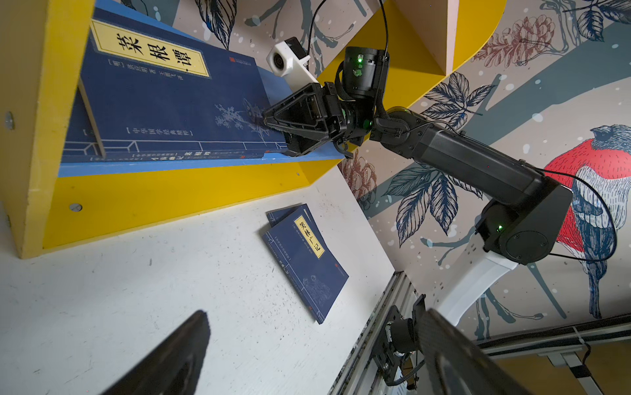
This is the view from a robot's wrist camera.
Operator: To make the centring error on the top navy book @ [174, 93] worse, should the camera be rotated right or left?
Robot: Right.
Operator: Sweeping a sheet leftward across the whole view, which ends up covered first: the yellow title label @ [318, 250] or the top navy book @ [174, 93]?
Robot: The yellow title label.
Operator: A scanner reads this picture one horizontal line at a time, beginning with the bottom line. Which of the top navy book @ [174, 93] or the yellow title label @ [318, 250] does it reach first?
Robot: The yellow title label.
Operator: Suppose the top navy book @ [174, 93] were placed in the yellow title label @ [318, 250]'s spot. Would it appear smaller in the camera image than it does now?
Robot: Yes.
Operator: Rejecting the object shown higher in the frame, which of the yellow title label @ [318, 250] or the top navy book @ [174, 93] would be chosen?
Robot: The yellow title label.
